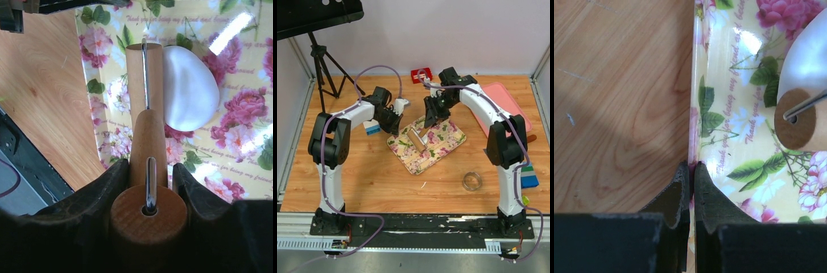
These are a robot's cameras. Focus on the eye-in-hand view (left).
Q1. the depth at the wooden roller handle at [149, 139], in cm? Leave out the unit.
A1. 14.4

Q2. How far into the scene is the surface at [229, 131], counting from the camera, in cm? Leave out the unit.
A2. 21.7

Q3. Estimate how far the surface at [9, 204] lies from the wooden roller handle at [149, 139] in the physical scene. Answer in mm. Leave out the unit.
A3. 687

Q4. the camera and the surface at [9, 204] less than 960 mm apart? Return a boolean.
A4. true

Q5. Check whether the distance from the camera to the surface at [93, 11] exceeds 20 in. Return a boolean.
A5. false

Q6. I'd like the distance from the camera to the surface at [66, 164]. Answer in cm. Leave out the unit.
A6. 42.9

